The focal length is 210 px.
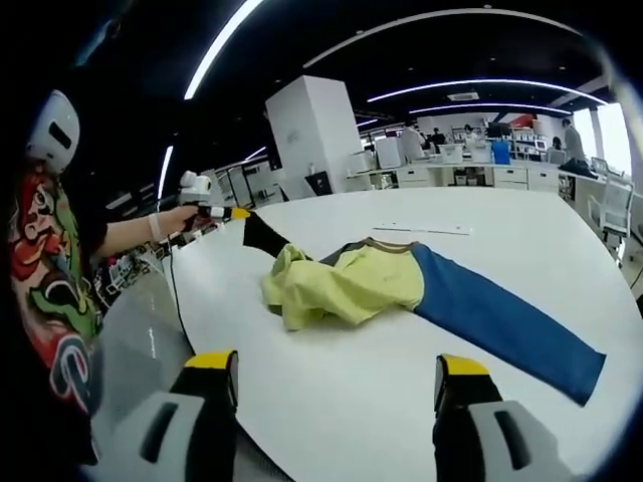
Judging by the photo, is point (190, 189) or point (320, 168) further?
point (320, 168)

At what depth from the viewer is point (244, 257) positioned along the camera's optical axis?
72.9 cm

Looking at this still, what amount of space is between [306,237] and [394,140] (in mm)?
2236

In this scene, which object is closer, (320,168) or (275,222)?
(275,222)

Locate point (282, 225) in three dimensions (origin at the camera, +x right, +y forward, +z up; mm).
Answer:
(-246, 1012, 150)

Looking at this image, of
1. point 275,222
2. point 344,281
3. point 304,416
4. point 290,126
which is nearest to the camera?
point 304,416

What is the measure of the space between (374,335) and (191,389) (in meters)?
0.25

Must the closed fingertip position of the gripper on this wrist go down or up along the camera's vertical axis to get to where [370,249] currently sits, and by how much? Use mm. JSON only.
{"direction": "up", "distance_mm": 71}

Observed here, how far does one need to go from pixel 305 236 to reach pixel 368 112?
582.1 centimetres

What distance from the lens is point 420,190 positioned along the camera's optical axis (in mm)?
1010

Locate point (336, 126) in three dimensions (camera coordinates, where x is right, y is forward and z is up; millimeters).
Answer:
(48, 2925, 2078)

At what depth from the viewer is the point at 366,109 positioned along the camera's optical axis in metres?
4.81

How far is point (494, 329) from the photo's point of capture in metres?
0.20

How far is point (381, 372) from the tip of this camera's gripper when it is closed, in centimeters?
12.9

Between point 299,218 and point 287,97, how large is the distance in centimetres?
294.5

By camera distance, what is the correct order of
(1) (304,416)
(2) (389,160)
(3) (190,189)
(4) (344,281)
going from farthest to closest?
(2) (389,160) > (3) (190,189) > (4) (344,281) > (1) (304,416)

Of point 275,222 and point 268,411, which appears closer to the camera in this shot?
point 268,411

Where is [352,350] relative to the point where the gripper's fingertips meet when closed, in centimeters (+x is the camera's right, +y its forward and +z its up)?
(1.4, 13.2, -7.0)

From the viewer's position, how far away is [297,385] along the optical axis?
226 mm

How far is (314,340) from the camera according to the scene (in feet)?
0.96

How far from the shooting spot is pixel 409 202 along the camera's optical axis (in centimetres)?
83.7

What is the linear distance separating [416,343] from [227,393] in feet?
0.77

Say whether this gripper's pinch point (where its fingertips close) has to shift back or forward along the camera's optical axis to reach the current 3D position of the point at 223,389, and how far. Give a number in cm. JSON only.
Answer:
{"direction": "back", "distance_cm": 6.3}

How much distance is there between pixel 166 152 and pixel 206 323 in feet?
15.91

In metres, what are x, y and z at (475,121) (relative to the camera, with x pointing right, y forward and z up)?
(4.299, 4.319, 4.079)

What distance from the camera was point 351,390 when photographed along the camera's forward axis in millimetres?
205

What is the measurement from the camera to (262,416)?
18.7 cm
